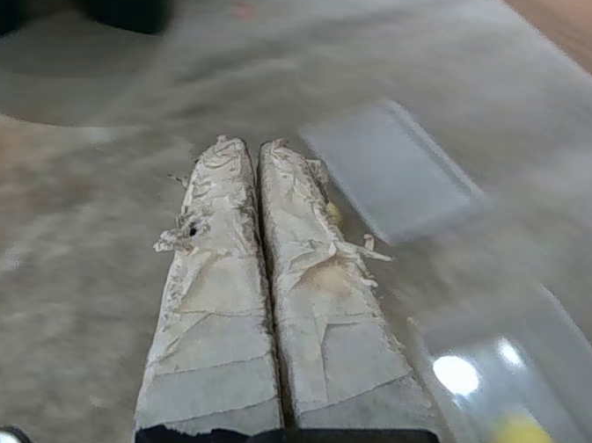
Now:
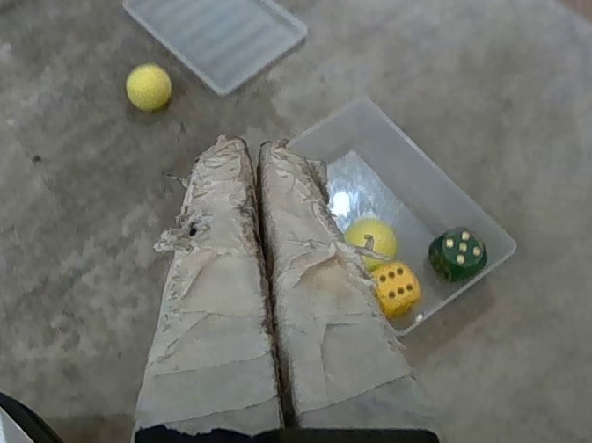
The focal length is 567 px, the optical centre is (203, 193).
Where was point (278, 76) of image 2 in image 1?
[445, 238]
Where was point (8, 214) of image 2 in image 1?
[149, 301]
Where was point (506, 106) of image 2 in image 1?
out of view
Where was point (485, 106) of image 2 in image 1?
out of view
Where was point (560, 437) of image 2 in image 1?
out of view
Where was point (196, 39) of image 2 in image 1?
[367, 180]
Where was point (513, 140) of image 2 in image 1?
out of view
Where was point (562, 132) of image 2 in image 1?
out of view
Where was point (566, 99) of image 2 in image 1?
out of view
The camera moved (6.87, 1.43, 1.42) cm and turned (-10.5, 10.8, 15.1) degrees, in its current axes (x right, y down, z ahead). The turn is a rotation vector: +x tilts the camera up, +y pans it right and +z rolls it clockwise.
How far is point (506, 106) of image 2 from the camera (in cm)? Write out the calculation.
Match in image 1: out of view, so can't triangulate
Depth by eye ≈ 79.2 cm
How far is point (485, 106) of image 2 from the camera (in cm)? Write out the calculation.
Match in image 1: out of view, so can't triangulate
Depth by eye ≈ 79.5 cm
